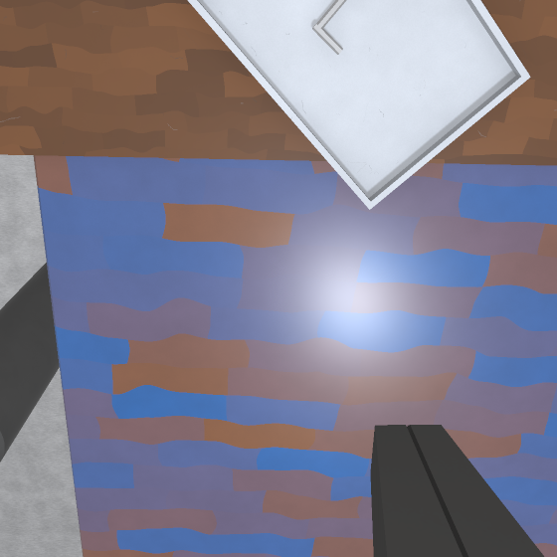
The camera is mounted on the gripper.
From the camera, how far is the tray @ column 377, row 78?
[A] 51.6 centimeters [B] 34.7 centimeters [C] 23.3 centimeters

[B]

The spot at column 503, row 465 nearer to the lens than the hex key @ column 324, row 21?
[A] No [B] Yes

[A]

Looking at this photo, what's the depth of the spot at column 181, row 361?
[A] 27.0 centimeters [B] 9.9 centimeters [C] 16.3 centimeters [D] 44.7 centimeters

[D]

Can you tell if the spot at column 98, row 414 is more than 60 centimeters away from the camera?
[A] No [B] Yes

[A]

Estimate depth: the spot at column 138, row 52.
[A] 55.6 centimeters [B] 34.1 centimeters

[B]

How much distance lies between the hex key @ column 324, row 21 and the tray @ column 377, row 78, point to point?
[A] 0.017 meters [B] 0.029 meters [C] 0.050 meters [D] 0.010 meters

[C]

